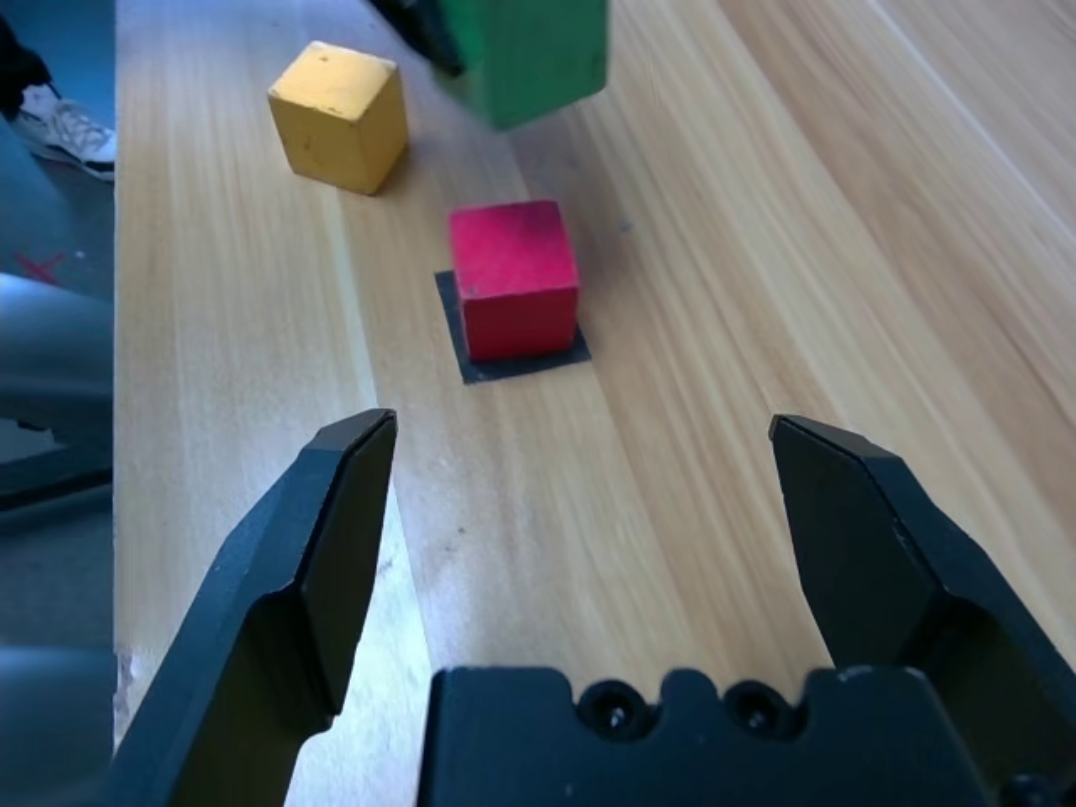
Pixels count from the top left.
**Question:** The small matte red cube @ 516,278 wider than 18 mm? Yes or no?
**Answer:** Yes.

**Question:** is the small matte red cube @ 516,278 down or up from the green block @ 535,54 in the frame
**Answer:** Down.

